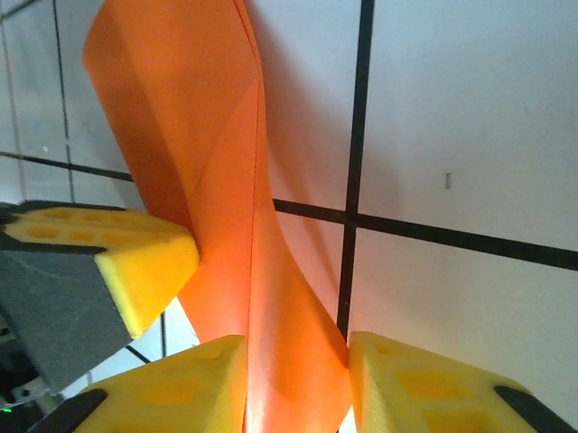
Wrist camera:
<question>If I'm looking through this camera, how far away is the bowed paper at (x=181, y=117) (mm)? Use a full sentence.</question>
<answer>The camera sees the bowed paper at (x=181, y=117) at a depth of 142 millimeters.</answer>
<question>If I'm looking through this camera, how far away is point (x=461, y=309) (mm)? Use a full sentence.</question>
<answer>The camera sees point (x=461, y=309) at a depth of 86 millimeters.</answer>
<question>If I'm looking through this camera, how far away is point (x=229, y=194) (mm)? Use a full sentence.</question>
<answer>The camera sees point (x=229, y=194) at a depth of 129 millimeters.</answer>
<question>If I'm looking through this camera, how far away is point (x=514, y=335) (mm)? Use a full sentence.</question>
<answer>The camera sees point (x=514, y=335) at a depth of 80 millimeters.</answer>
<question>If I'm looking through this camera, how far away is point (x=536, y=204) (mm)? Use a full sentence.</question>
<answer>The camera sees point (x=536, y=204) at a depth of 74 millimeters.</answer>
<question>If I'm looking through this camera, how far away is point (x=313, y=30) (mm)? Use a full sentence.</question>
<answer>The camera sees point (x=313, y=30) at a depth of 100 millimeters.</answer>
